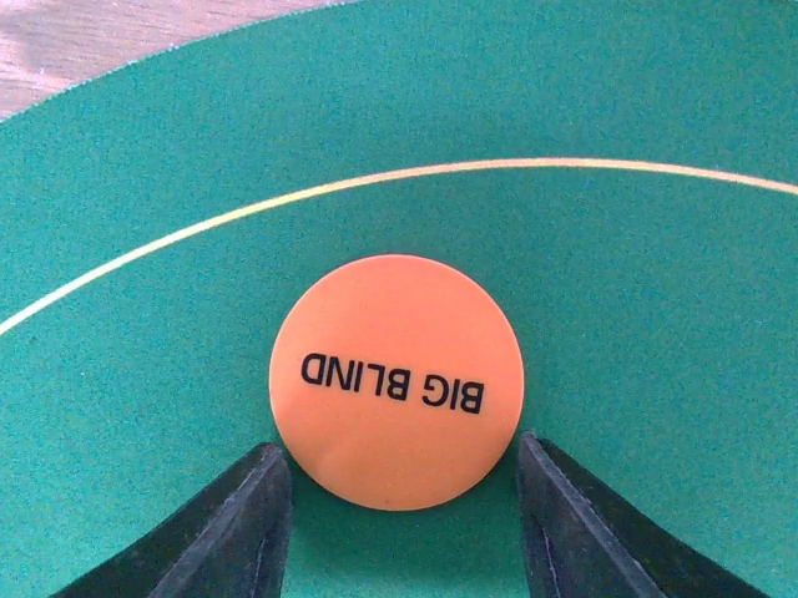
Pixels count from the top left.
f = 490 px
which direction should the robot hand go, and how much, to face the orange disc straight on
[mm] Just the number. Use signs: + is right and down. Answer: [-1, -19]
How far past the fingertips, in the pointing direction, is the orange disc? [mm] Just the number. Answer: 7
